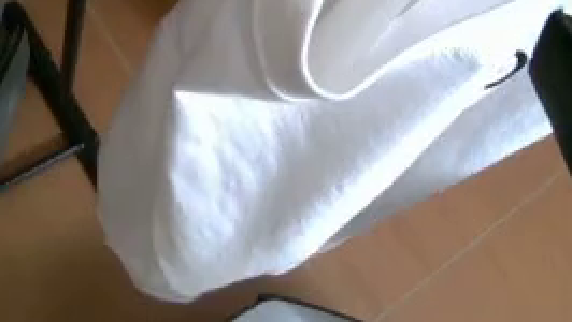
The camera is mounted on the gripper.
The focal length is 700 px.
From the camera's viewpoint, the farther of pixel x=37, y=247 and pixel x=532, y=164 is pixel x=532, y=164.
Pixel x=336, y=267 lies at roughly 4.0 ft from the camera.
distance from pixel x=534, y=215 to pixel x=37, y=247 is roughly 3.0 ft
